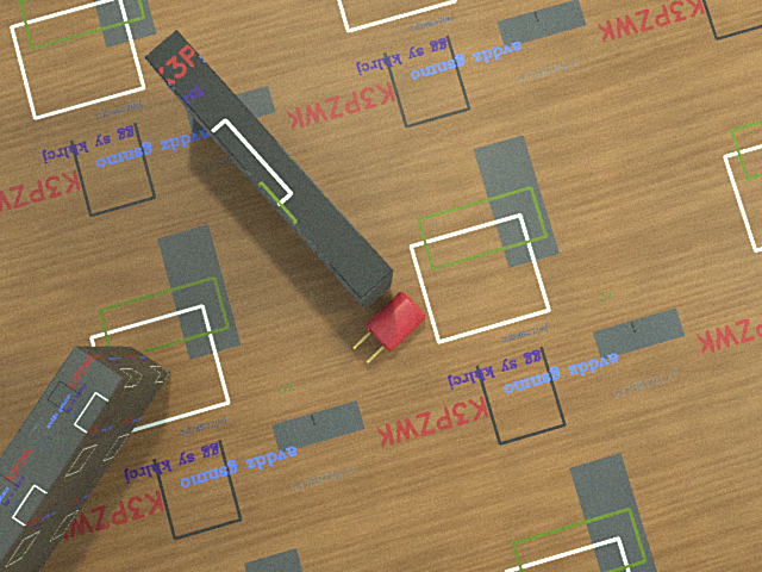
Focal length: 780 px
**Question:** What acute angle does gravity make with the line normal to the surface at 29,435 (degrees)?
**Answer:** ~0°

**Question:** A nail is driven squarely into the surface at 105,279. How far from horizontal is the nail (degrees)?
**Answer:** ~90°

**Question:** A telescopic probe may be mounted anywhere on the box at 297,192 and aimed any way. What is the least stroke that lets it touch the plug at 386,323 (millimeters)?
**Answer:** ~7 millimeters

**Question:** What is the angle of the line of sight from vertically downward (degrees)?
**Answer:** ~5°

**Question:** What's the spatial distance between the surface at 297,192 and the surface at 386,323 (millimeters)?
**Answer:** ~122 millimeters

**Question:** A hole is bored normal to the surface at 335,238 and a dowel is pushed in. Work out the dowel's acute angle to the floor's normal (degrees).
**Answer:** ~0°

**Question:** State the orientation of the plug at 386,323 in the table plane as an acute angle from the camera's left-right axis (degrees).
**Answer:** ~44°

